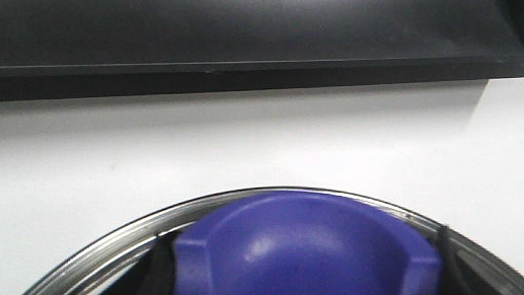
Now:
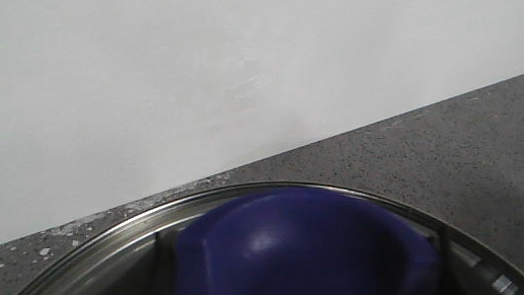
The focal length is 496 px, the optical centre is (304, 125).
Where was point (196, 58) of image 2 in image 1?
hidden
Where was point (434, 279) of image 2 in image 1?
on the gripper
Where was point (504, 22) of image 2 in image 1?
out of view
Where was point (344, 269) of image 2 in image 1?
moved
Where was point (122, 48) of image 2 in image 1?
hidden
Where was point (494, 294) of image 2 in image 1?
on the gripper
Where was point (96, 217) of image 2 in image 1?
out of view
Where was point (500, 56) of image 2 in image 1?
out of view
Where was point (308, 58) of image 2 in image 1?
hidden
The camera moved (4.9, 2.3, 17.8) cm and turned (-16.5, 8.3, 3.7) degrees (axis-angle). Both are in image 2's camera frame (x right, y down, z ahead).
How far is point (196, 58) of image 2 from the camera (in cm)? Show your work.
In image 1: hidden, so can't triangulate
Depth ≈ 36.1 cm
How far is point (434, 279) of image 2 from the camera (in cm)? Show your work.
In image 1: it moves with the camera, so can't triangulate
Depth ≈ 9.3 cm
